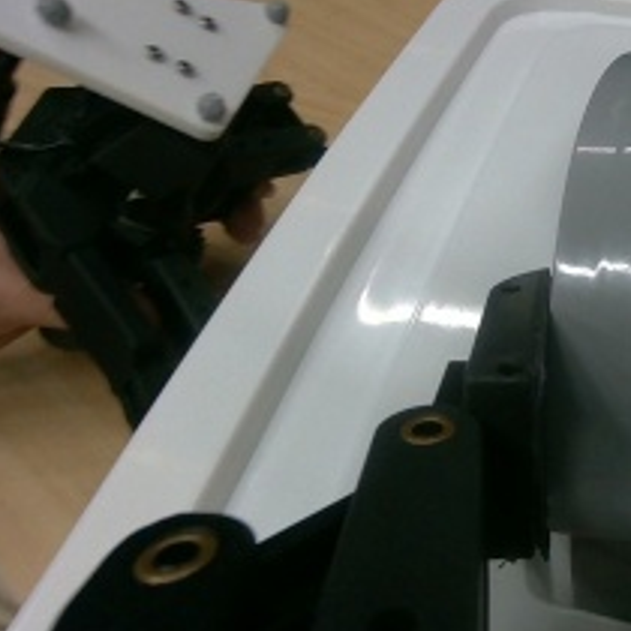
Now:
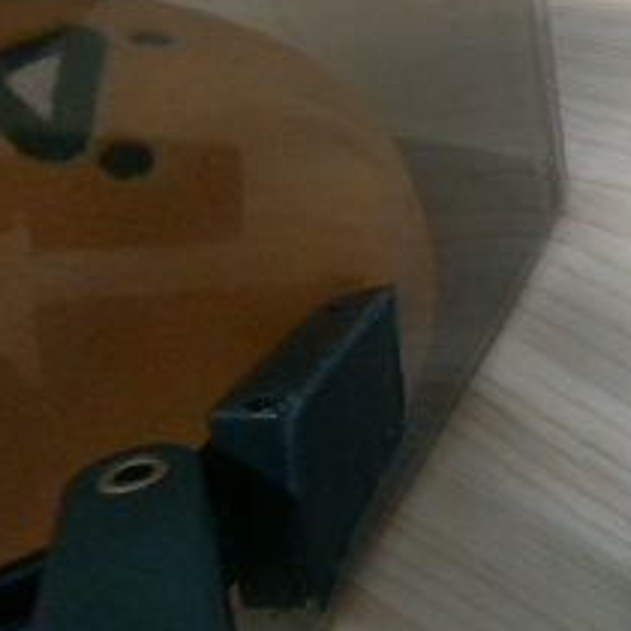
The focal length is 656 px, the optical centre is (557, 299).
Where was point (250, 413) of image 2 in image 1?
on the gripper
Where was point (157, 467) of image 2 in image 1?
on the gripper
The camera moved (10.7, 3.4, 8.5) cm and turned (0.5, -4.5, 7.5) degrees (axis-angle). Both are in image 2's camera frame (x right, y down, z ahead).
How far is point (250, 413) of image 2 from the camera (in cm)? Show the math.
Match in image 1: it moves with the camera, so can't triangulate
Estimated depth: about 6.4 cm
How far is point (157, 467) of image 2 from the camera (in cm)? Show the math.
Match in image 1: it moves with the camera, so can't triangulate
Estimated depth: about 6.2 cm
